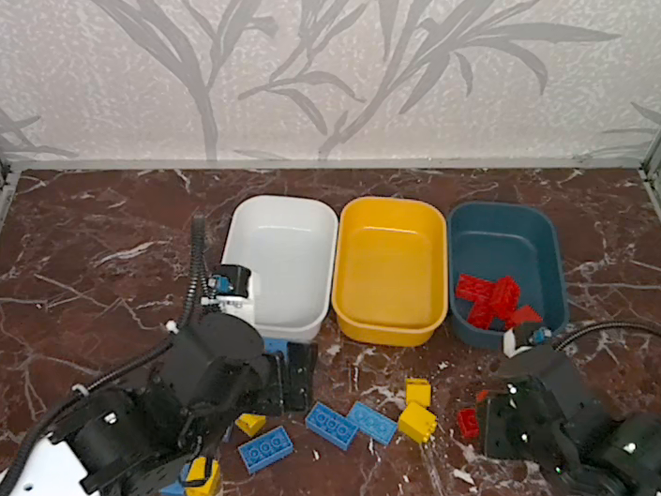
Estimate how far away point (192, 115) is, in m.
1.20
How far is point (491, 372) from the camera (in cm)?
97.5
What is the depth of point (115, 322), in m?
1.03
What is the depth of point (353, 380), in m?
0.96
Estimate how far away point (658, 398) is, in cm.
94.9
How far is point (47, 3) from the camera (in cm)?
102.4
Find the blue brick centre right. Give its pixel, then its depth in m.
(363, 417), 0.930 m
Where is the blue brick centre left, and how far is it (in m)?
(328, 423), 0.907 m
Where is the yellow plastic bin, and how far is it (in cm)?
(391, 257), 108.5 cm
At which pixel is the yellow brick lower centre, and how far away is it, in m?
(416, 419), 0.903 m
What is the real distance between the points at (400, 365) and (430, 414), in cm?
9.4
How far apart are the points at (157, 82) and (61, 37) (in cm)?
16.1
